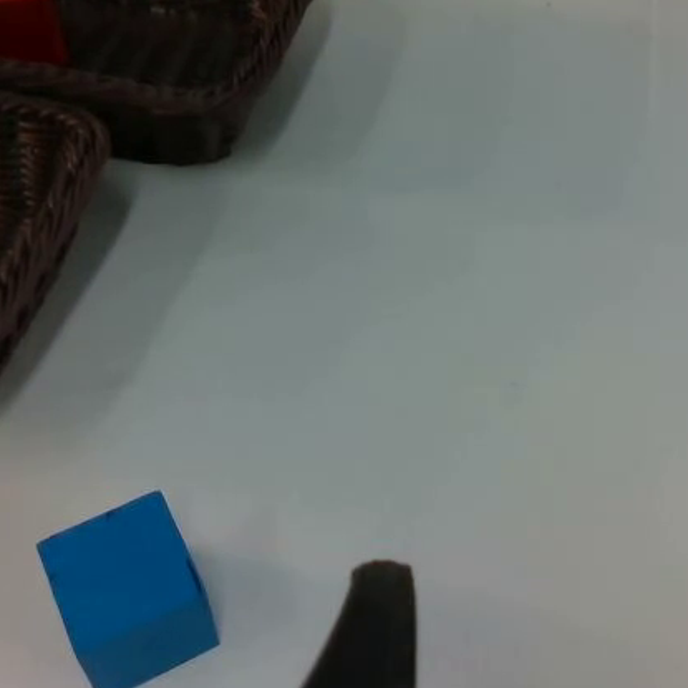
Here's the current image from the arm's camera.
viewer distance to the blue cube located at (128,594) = 37.0 centimeters
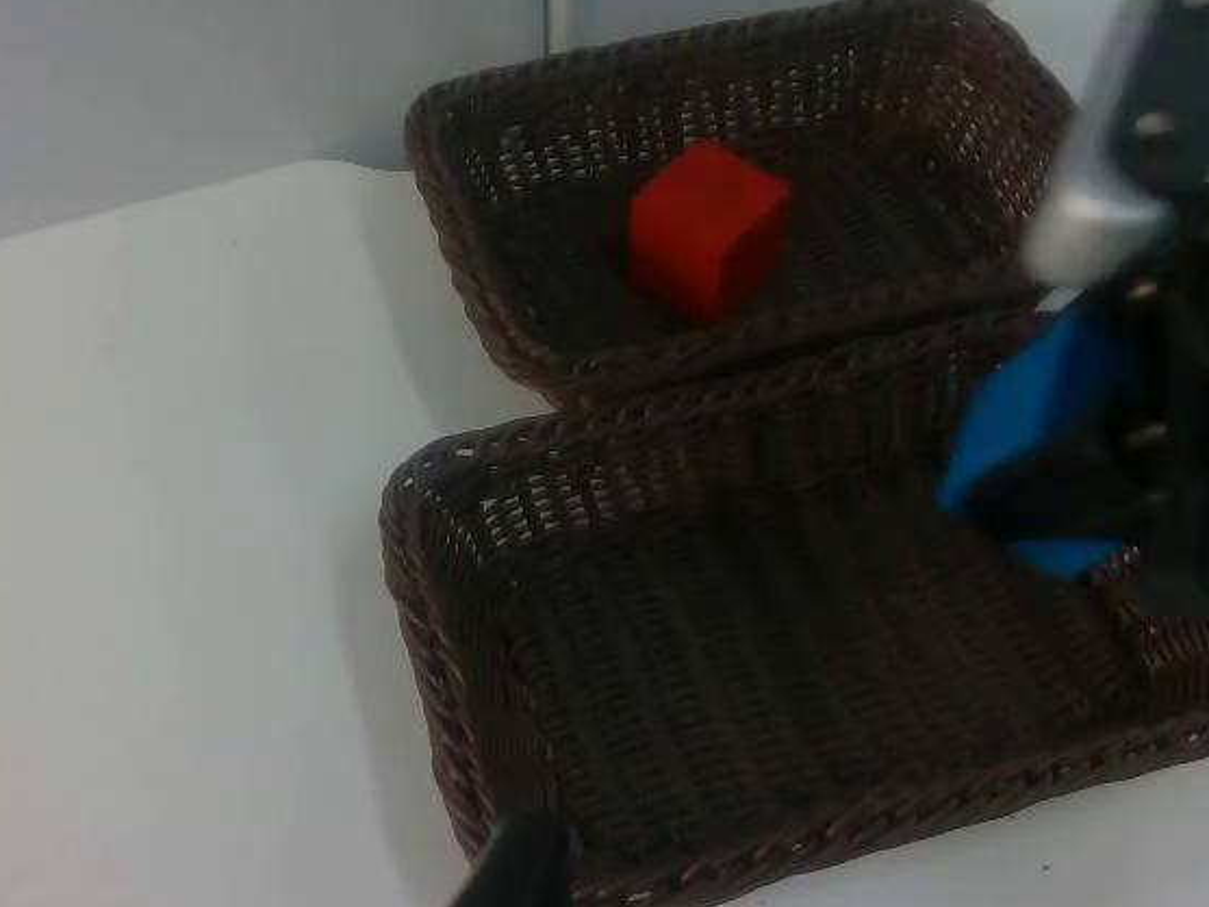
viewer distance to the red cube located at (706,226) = 55.6 centimeters
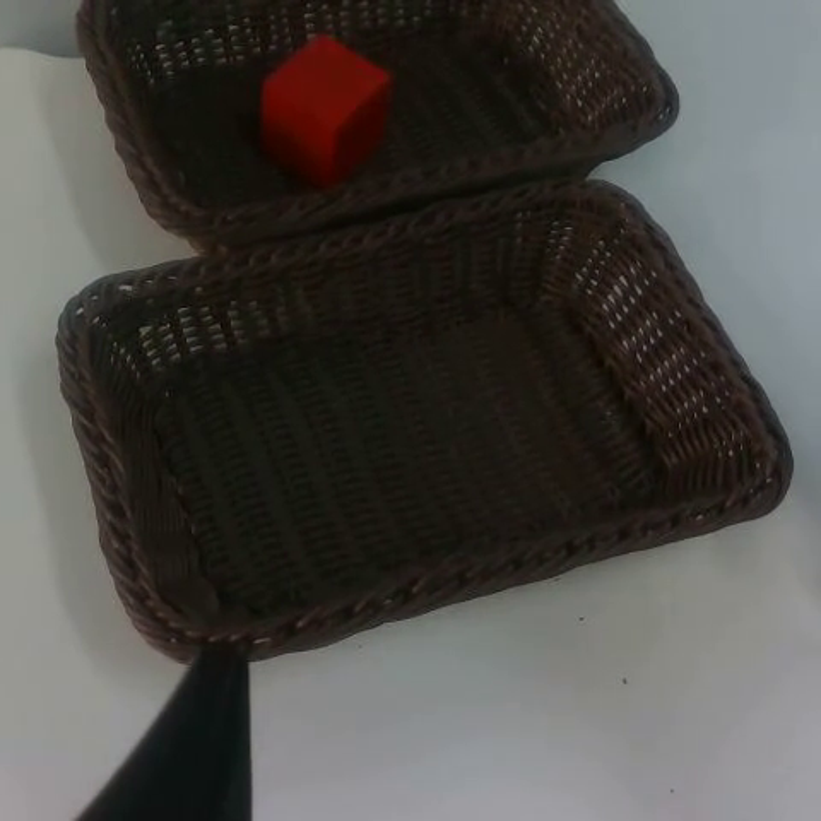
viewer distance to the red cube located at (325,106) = 54.0 centimeters
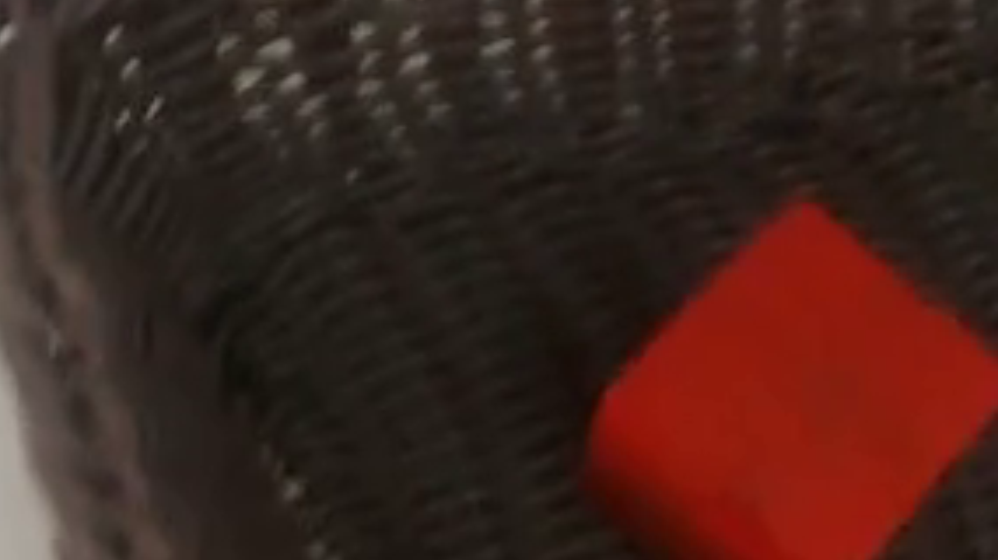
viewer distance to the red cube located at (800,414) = 33.9 centimeters
